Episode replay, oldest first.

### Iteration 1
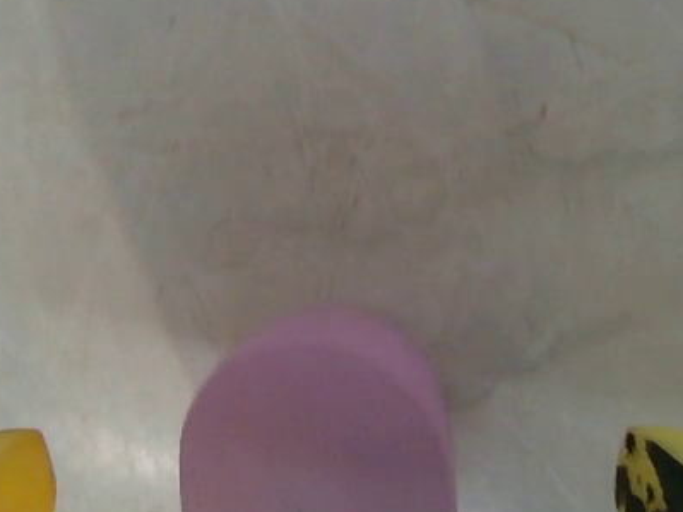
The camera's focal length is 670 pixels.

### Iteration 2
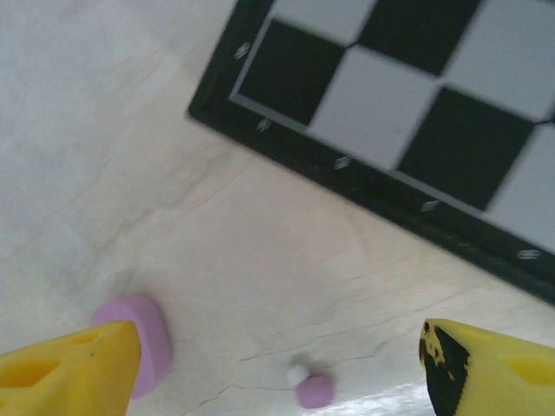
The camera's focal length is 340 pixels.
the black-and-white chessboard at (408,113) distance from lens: 139 mm.
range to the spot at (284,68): 153 mm.
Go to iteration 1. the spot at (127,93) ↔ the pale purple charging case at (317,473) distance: 70 mm.
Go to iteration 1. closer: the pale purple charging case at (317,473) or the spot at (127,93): The pale purple charging case at (317,473).
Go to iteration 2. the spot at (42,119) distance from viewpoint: 243 mm.
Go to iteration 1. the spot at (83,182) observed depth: 119 mm.
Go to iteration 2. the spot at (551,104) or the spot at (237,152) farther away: The spot at (237,152).
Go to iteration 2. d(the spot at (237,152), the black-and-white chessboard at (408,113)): 100 mm.
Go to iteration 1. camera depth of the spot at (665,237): 107 mm.
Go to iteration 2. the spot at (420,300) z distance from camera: 178 mm.
